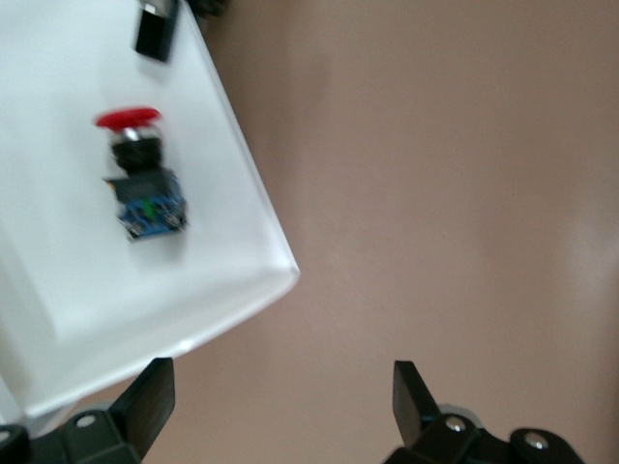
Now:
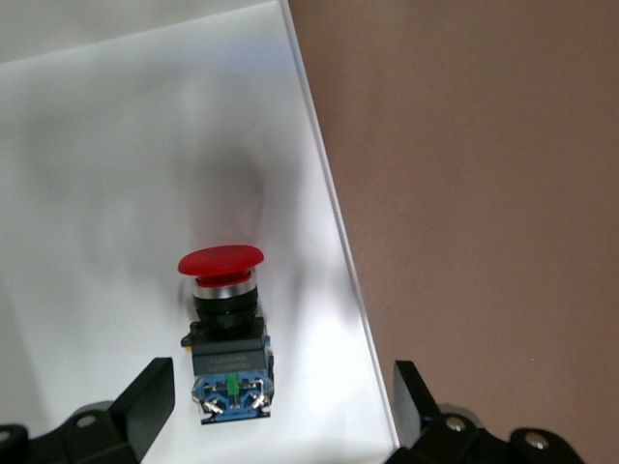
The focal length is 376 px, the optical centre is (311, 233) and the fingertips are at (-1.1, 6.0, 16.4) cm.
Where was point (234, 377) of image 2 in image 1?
[149, 203]
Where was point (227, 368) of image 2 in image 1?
[142, 196]
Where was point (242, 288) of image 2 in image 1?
[146, 135]
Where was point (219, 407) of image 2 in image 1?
[140, 228]
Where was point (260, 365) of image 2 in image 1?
[167, 191]
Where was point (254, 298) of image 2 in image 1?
[157, 143]
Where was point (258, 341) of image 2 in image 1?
[162, 172]
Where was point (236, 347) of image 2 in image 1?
[145, 178]
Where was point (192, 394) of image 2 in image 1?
[119, 219]
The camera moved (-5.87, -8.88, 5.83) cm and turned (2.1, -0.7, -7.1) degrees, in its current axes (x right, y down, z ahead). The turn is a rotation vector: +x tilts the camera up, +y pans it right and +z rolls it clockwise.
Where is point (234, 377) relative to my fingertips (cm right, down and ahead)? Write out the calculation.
In image 1: (149, 203)
Lens distortion: small
Without the rotation = (149, 203) rotated by (-2.1, 0.7, 7.1) degrees = (159, 198)
Parallax in y = 198 - 377 = -179 px
Pixels from centre = 198 - 233 = -35 px
Depth = (focal length · move down - pixels from centre · move ahead) / parallax = (376 · (-8.88) - (-35) · 5.83) / (-179) = (-3338.88 - (-204.05)) / (-179) = -3134.83 / (-179) = 17.5 cm
Right of the camera = (x - centre x) · depth / focal length = (234 - 311) · 17.5 / 376 = -3.6 cm
Down from the camera = (y - centre y) · depth / focal length = (377 - 233) · 17.5 / 376 = 6.7 cm
From the fingertips = (right, down, depth) - fingertips = (-3.6, 6.7, 17.5) - (-1.1, 6.0, 16.4) = (-2.5, 0.7, 1.1) cm
Would the fingertips close on that exact spot? maybe
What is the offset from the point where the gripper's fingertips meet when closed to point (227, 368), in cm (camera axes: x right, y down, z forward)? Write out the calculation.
In image 1: (142, 196)
Lens distortion: small
Without the rotation = (142, 196) rotated by (-2.1, 0.7, 7.1) degrees = (153, 190)
Parallax in y = 190 - 368 = -178 px
Pixels from centre = 190 - 233 = -43 px
Depth = (focal length · move down - pixels from centre · move ahead) / parallax = (376 · (-8.88) - (-43) · 5.83) / (-178) = (-3338.88 - (-250.69)) / (-178) = -3088.19 / (-178) = 17.3 cm
Right of the camera = (x - centre x) · depth / focal length = (227 - 311) · 17.3 / 376 = -3.9 cm
Down from the camera = (y - centre y) · depth / focal length = (368 - 233) · 17.3 / 376 = 6.2 cm
From the fingertips = (right, down, depth) - fingertips = (-3.9, 6.2, 17.3) - (-1.1, 6.0, 16.4) = (-2.8, 0.2, 0.9) cm
Would the fingertips close on that exact spot? maybe
